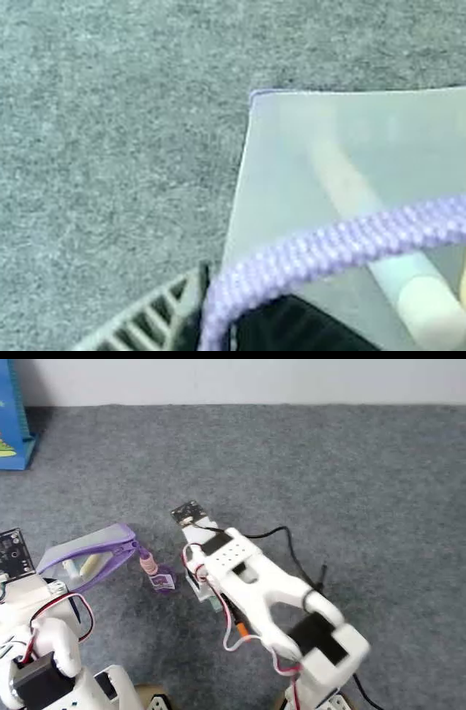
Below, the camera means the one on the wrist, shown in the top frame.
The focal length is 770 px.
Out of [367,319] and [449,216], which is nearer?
[449,216]

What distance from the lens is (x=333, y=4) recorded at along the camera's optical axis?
0.331 meters

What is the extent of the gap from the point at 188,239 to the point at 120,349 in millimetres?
185

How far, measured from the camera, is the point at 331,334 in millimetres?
115

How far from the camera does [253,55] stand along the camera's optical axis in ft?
1.069

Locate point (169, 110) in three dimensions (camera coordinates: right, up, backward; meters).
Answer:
(-0.026, 0.027, -0.321)

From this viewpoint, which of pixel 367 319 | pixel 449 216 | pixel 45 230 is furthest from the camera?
pixel 45 230

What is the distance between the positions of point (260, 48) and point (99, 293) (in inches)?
4.75

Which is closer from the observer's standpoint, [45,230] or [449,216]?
[449,216]

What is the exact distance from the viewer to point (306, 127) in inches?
11.75

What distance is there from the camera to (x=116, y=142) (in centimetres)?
31.8

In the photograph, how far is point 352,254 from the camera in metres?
0.106

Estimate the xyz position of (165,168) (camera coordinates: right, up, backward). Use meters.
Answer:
(-0.027, 0.003, -0.309)

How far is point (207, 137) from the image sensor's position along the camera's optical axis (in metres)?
0.312

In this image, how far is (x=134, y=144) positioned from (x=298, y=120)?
0.223 ft

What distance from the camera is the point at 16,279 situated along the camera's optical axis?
0.299 metres

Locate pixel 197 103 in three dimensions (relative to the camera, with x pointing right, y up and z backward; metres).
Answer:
(-0.015, 0.030, -0.320)

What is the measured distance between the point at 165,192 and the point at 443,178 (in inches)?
4.24

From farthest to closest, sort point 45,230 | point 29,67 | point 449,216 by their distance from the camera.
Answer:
point 29,67
point 45,230
point 449,216

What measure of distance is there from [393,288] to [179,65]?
138mm

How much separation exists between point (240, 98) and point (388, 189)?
0.082 metres

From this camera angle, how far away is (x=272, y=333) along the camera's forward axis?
0.117 m

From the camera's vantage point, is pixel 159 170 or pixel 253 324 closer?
pixel 253 324
